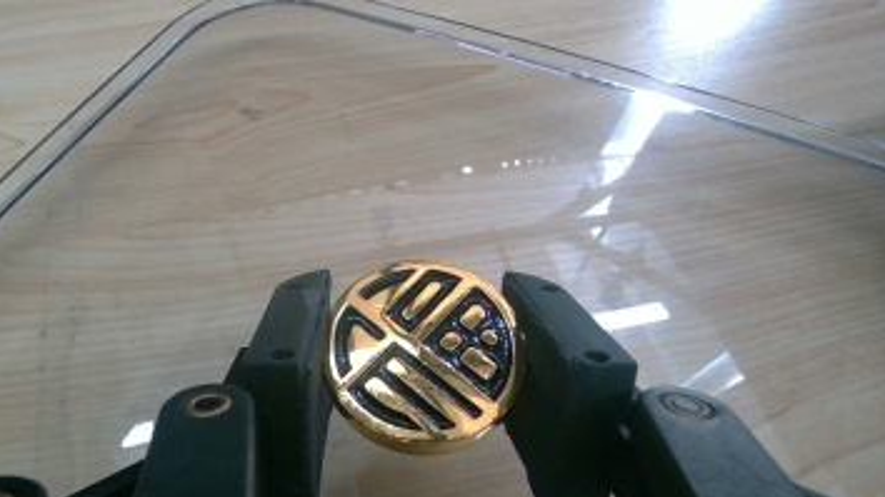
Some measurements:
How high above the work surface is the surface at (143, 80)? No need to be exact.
~0 millimetres.
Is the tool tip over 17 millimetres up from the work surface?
Yes.
